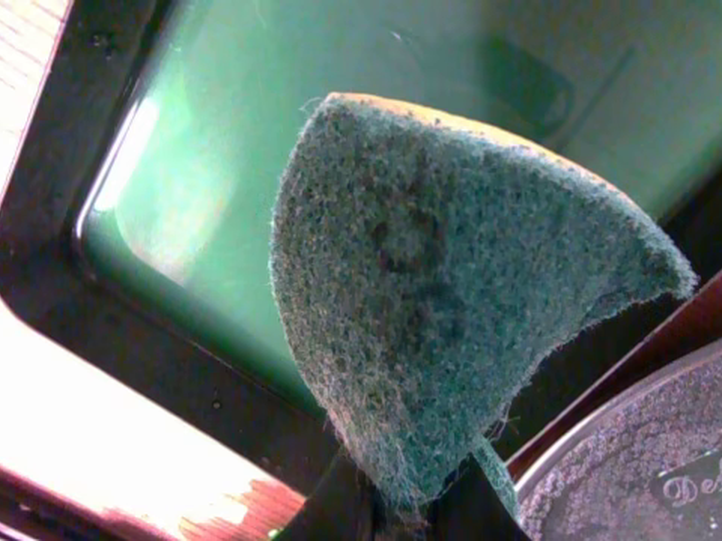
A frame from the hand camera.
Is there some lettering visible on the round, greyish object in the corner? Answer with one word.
Yes

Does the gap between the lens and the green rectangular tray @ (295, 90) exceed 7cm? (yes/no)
Yes.

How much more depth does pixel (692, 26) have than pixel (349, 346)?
6.6cm.

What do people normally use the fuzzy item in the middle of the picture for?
Scrubbing dishes and surfaces

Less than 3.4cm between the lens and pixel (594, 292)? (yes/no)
No.

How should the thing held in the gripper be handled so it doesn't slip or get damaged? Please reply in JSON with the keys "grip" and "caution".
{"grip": "Pinch it firmly, since it is soft and squashes easily", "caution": "Avoid pulling hard, as the fibres and foam could tear"}

